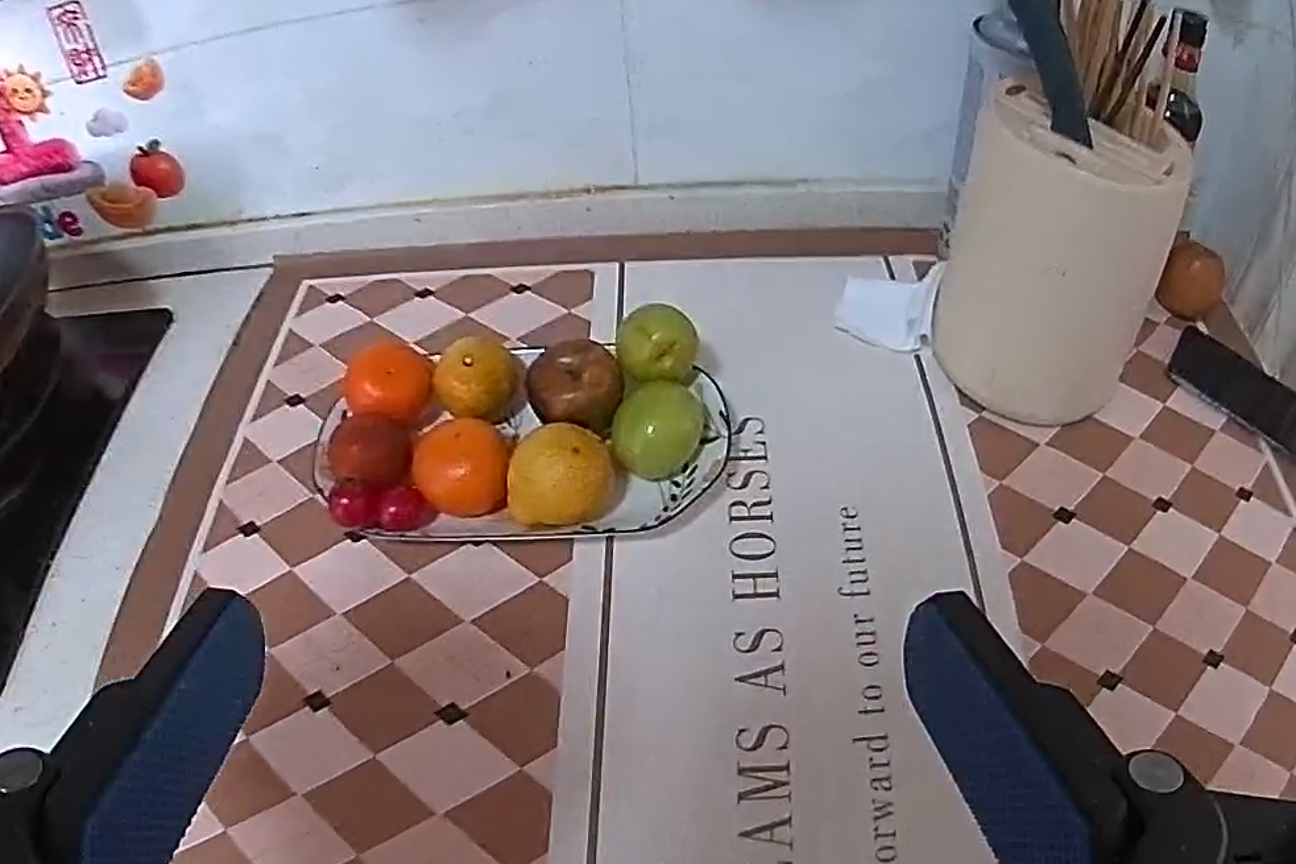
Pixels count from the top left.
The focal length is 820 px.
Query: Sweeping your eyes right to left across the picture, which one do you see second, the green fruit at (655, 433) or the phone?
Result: The green fruit.
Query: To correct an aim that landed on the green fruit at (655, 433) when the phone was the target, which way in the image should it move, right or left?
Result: Right.
